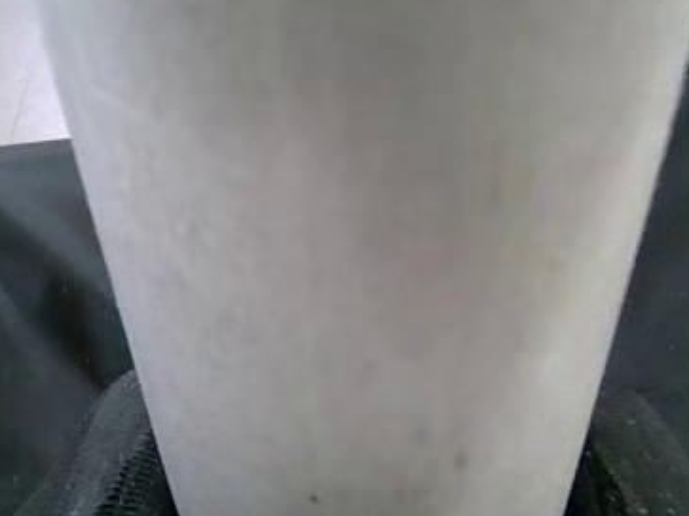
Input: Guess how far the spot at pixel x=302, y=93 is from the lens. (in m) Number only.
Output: 0.044
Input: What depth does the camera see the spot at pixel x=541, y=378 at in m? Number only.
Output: 0.053
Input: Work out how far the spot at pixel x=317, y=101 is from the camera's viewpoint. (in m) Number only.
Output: 0.045
